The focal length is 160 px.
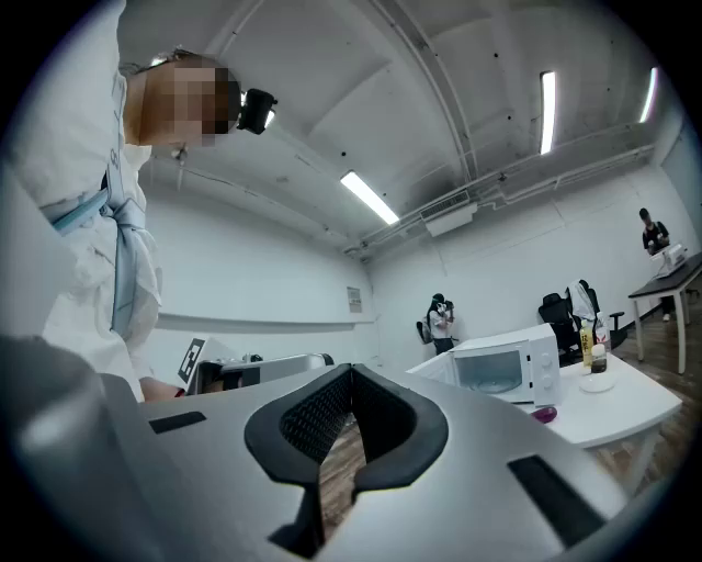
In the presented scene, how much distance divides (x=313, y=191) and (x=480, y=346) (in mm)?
2478

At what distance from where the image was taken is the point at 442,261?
9.386 ft

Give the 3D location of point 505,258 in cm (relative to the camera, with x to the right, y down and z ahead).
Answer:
(253.4, -35.7, 216.8)

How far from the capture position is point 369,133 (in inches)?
60.93

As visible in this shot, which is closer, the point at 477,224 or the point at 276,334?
the point at 276,334

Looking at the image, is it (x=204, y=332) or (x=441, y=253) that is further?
(x=441, y=253)

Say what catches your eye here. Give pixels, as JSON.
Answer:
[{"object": "microwave", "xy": [506, 367]}, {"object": "eggplant", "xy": [544, 414]}]

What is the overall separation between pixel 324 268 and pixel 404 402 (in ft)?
9.37

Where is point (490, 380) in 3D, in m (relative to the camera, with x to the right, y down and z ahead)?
(0.649, 0.470, 0.571)

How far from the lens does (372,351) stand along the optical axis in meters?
3.23

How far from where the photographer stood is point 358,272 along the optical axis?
3.56m

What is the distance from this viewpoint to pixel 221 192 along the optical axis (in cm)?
164.2

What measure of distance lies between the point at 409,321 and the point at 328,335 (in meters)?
1.57

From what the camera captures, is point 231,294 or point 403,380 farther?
point 231,294

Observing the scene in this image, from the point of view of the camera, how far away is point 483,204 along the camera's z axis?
2.13 meters

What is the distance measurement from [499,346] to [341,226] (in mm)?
2827

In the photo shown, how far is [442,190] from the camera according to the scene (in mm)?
2466

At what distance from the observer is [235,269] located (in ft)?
5.73
